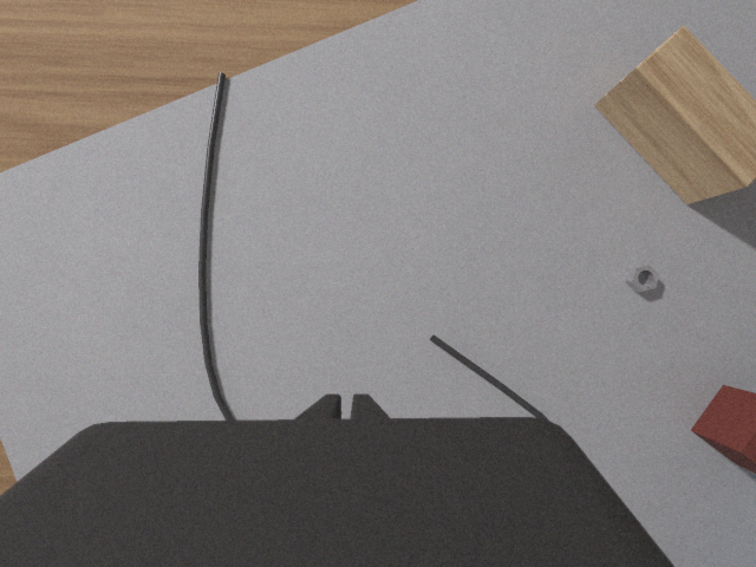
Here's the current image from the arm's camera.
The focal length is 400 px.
With respect to the fingers, the block at (686, 119) is located on the right.
Between the nut and point (52, 98), the end-of-arm tool is nearest to the nut.
To land the fingertips on point (664, 428), translate the gripper 6.5 in to the right, 2.3 in down and 3.0 in forward.
The Euclidean distance from the gripper fingertips to point (540, 152) is 6.9 in.
The vertical component of the block at (686, 119)'s offset from the gripper axis, in the wrist image, is 3.9 in up.
